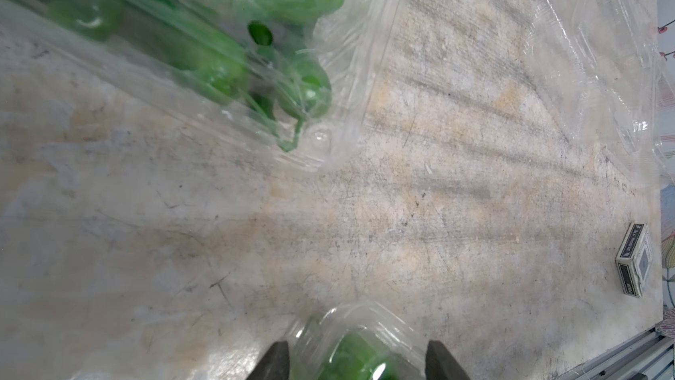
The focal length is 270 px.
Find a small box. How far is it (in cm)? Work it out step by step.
Pixel: (634, 256)
Edges: (624, 291), (645, 224)
Apparent size = √((645 - 624)² + (291 - 224)²) = 70 px
Physical size ≈ 10.6 cm
Depth = focal length · physical size / apparent size = 270 · 10.6 / 70 = 40.9 cm
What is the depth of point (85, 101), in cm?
10.9
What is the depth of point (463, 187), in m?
0.23
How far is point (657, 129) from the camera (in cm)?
53.0
